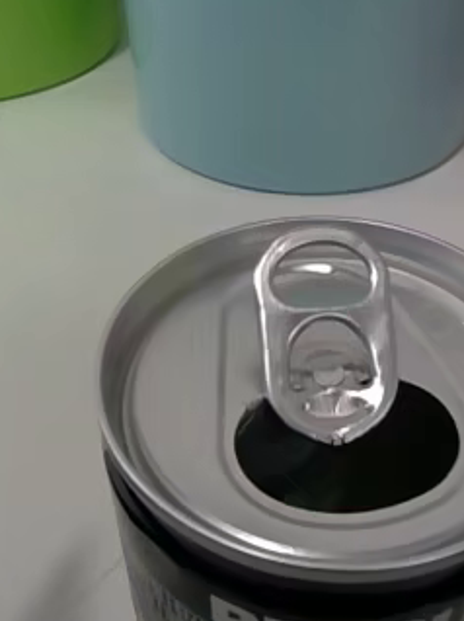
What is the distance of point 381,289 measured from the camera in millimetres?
87

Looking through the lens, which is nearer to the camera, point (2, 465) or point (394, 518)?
point (394, 518)

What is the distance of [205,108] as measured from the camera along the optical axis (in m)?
0.28

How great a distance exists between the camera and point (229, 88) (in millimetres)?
274

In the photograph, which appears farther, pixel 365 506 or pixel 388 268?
pixel 388 268

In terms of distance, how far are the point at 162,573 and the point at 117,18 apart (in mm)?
365

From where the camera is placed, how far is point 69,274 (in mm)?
262

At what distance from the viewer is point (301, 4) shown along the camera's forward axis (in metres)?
0.25

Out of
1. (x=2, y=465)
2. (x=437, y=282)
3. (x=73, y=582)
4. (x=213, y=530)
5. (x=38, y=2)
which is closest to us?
(x=213, y=530)

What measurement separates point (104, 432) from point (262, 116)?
21.5cm

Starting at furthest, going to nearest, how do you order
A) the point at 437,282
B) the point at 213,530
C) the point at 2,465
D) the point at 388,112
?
the point at 388,112, the point at 2,465, the point at 437,282, the point at 213,530

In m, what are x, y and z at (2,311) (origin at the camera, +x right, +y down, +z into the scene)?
(-0.074, 0.000, 0.249)

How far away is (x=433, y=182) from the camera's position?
0.977 feet

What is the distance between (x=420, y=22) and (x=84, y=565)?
0.20 meters

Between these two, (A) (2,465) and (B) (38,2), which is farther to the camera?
(B) (38,2)

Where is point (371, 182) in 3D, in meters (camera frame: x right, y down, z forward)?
(0.054, -0.050, 0.293)

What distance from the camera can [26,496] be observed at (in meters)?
0.20

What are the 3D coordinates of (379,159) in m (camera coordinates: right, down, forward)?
(0.056, -0.058, 0.288)

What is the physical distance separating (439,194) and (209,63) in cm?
10.0

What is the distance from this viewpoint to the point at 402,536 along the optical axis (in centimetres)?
7.1

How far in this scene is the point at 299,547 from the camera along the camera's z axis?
70 mm

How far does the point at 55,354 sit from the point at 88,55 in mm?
204

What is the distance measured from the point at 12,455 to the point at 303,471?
144 millimetres
